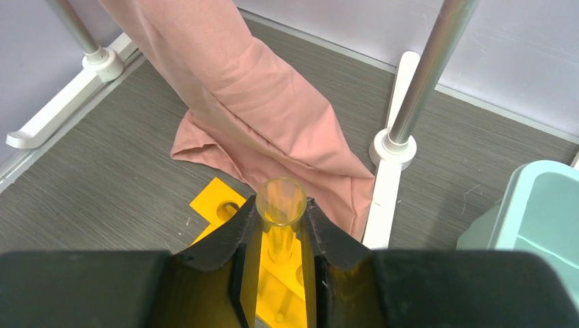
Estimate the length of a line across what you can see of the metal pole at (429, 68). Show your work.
Actual span ≈ 2.2 cm
Edges: (418, 63), (440, 74)
Span in the image = √((440 - 418)² + (74 - 63)²) = 25 px
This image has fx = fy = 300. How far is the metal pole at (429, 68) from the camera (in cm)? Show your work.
Depth = focal length · actual span / span in the image = 300 · 2.2 / 25 = 26.4 cm
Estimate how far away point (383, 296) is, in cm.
3.4
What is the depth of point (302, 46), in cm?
51.5
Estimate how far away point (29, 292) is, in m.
0.031
